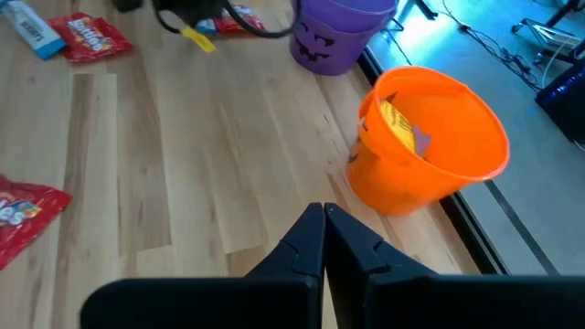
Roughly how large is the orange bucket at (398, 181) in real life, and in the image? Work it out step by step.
Actual size: about 16.2 cm
Edges: (348, 162), (486, 104)
Apparent size = sqrt((486 - 348)^2 + (162 - 104)^2) = 150 px
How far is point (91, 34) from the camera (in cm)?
37.4
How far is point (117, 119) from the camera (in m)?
0.328
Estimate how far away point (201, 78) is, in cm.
39.5
